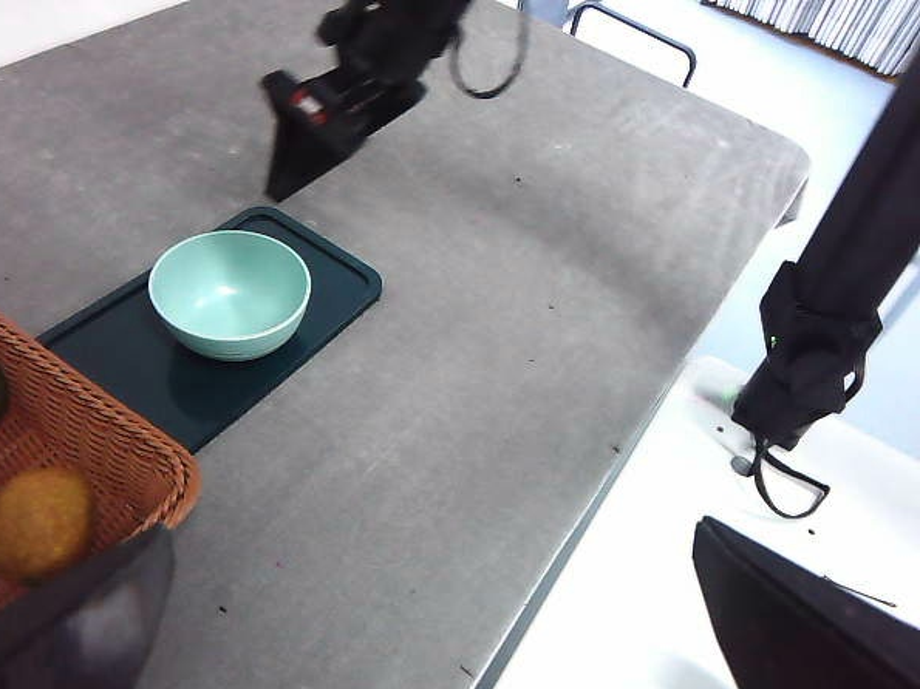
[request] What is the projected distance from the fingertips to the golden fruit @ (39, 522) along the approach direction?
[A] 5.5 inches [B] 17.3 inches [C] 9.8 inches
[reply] [C] 9.8 inches
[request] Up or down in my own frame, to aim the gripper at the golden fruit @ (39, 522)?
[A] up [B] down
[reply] [B] down
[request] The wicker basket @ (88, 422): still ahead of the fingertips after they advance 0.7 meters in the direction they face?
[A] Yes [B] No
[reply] [B] No
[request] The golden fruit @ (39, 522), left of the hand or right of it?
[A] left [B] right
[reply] [A] left
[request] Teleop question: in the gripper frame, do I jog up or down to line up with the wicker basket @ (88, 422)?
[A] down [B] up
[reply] [A] down
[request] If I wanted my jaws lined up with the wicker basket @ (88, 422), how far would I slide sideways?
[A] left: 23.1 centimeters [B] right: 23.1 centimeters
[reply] [A] left: 23.1 centimeters
